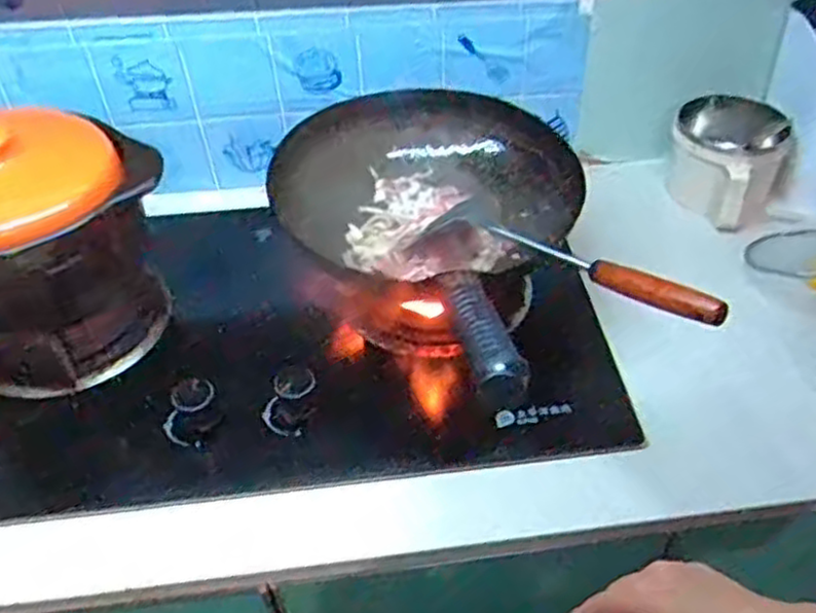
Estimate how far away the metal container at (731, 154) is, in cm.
92.2
